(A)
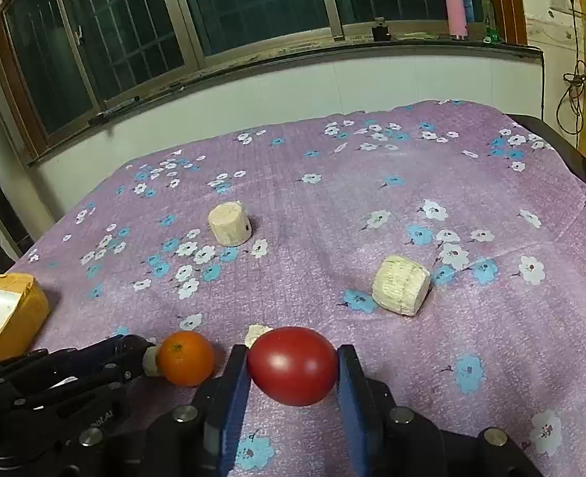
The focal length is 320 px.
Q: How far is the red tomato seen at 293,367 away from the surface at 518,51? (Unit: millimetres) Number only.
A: 1251
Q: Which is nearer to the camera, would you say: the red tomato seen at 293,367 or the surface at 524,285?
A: red tomato seen at 293,367
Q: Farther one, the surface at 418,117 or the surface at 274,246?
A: surface at 418,117
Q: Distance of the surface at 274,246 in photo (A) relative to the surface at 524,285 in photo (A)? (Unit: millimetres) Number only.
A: 195
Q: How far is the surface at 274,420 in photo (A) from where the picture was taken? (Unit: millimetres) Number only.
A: 146
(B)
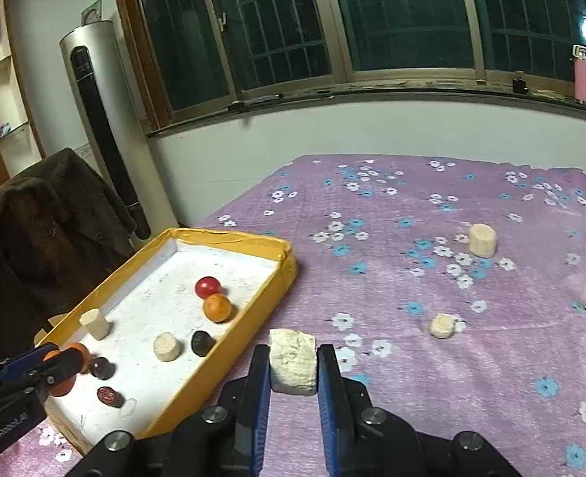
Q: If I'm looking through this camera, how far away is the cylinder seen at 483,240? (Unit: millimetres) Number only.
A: 326
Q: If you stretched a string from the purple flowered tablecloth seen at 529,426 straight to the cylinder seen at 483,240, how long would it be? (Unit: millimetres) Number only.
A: 221
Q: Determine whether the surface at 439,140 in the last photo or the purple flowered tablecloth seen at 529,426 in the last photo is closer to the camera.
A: purple flowered tablecloth seen at 529,426 in the last photo
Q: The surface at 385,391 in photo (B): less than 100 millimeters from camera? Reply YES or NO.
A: NO.
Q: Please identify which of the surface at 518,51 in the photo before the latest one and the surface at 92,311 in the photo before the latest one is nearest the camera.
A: surface at 92,311 in the photo before the latest one
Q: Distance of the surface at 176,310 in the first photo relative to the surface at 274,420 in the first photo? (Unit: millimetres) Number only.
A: 125
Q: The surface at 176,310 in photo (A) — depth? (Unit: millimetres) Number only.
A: 232
